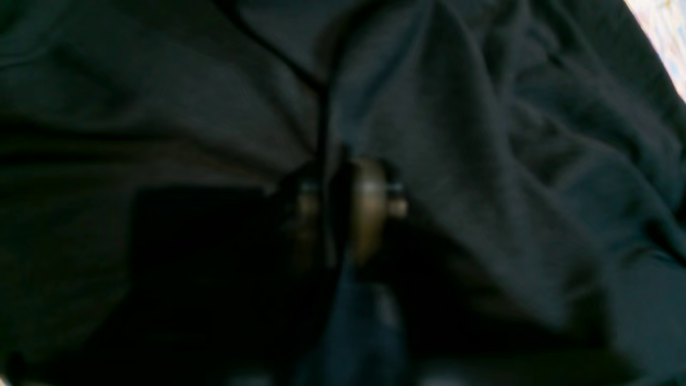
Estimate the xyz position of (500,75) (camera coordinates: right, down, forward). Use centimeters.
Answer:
(7.7, -6.1, 14.7)

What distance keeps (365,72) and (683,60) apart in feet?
0.821

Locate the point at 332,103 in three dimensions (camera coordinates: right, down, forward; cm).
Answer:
(-0.6, -3.6, 11.5)

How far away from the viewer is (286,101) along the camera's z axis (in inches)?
4.45

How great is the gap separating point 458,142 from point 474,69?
3.5cm

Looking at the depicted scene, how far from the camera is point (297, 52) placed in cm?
11.6

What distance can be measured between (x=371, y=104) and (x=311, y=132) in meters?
0.029

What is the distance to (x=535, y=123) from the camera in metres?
0.153

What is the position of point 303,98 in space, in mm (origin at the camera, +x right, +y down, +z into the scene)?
(-18, -38, 115)

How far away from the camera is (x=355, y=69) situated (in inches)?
4.73

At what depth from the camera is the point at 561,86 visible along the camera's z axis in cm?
16.0

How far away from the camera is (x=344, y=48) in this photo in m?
0.121

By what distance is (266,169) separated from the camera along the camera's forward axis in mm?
106

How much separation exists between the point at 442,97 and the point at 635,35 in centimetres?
14.5

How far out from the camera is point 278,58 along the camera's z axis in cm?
11.5

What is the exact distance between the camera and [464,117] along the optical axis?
0.440ft

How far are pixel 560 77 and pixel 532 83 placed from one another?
0.016 m
